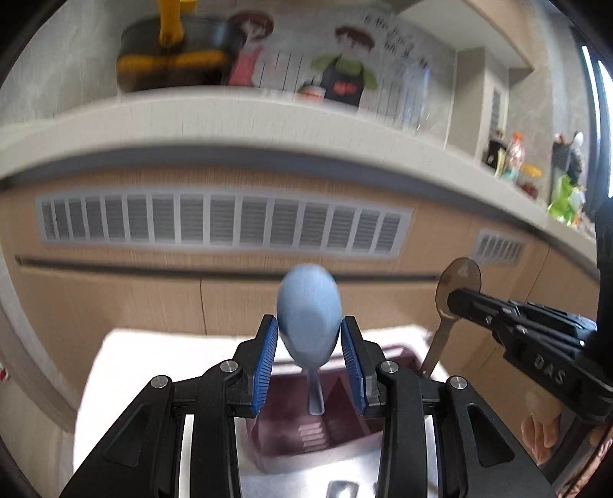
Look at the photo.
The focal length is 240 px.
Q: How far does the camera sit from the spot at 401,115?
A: 75.9 cm from the camera.
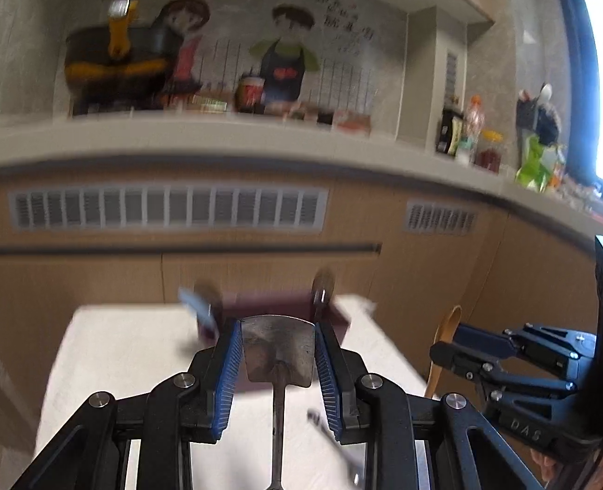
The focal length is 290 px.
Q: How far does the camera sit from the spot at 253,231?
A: 48.8 cm from the camera.
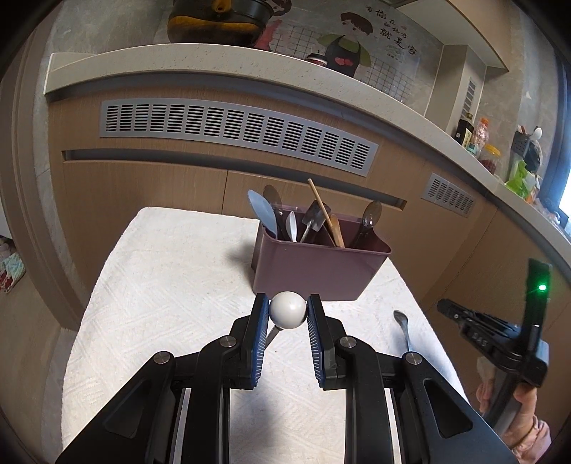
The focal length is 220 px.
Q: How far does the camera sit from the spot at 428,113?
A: 84.0 cm from the camera.
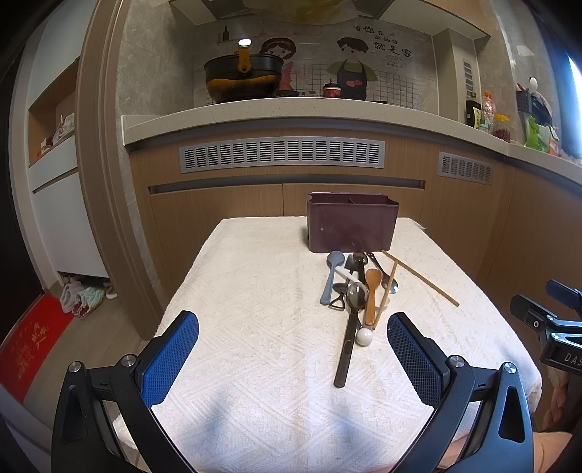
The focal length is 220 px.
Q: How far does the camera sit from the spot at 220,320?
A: 28.7 cm from the camera.
